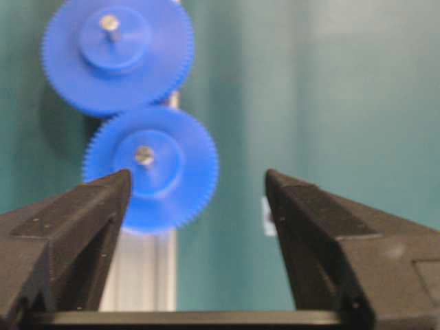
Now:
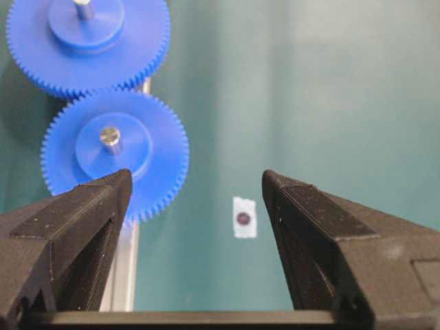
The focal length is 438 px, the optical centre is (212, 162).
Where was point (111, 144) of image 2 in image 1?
[145, 162]
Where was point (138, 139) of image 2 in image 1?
[169, 154]
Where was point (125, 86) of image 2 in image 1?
[154, 102]
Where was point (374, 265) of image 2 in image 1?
on the gripper
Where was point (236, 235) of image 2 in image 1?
[267, 235]
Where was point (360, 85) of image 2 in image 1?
[384, 79]
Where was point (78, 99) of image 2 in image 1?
[112, 118]
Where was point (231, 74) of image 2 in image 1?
[255, 77]
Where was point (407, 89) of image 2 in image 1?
[432, 78]
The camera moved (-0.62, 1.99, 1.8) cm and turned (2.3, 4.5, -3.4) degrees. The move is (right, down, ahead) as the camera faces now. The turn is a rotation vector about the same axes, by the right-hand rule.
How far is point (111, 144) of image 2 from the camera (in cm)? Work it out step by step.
Same point in image 1: (145, 162)
Lens distortion: small
With the camera's turn undone = (145, 162) rotated by (-2.3, -4.5, 3.4) degrees = (109, 175)
Parallax in y = 175 - 144 = 31 px
Pixels from centre = 175 - 162 = 13 px
Depth = (focal length × move down - pixels from centre × move ahead) / parallax = (438 × 1.99 - 13 × 1.8) / 31 = (871.62 - 23.4) / 31 = 848.22 / 31 = 27.4 cm
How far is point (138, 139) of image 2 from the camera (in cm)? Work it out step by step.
Same point in image 1: (169, 154)
Lens distortion: small
With the camera's turn undone = (169, 154) rotated by (-2.3, -4.5, 3.4) degrees = (134, 168)
Parallax in y = 168 - 139 = 29 px
Pixels from centre = 168 - 162 = 6 px
Depth = (focal length × move down - pixels from centre × move ahead) / parallax = (438 × 1.99 - 6 × 1.8) / 29 = (871.62 - 10.8) / 29 = 860.82 / 29 = 29.7 cm
